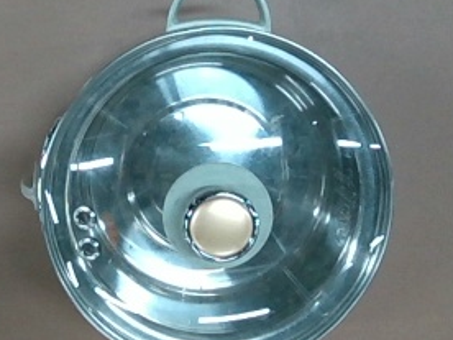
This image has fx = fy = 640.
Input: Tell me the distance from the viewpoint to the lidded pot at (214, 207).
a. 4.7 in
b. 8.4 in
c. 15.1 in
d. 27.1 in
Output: c. 15.1 in
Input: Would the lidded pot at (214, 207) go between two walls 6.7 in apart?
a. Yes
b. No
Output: b. No
